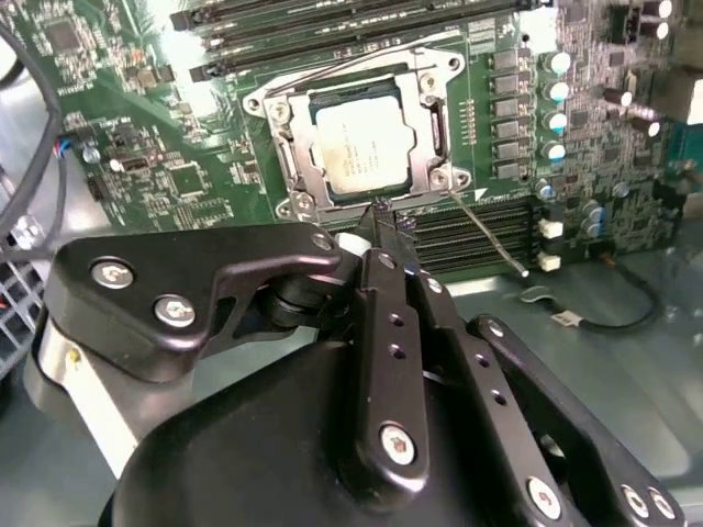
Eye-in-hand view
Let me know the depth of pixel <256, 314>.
11 cm from the camera.
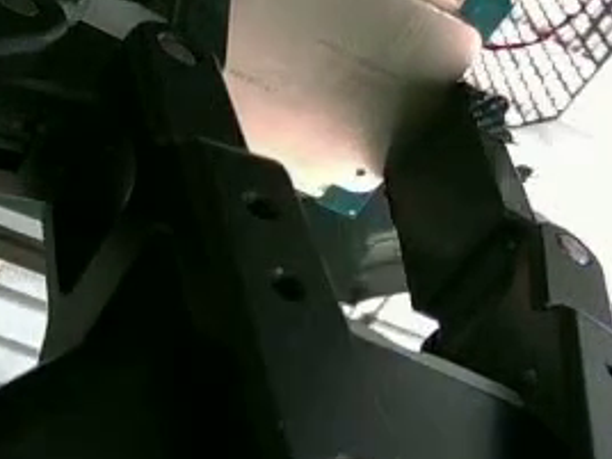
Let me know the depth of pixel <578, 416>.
9 cm from the camera.
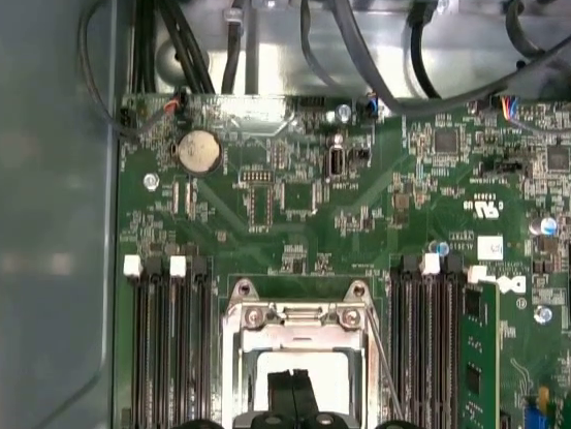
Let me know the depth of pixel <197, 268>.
18 cm from the camera.
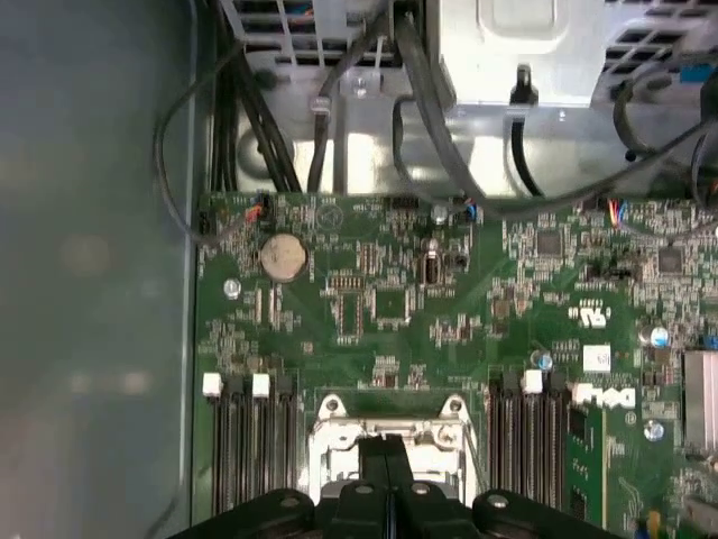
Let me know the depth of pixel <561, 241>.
21 cm from the camera.
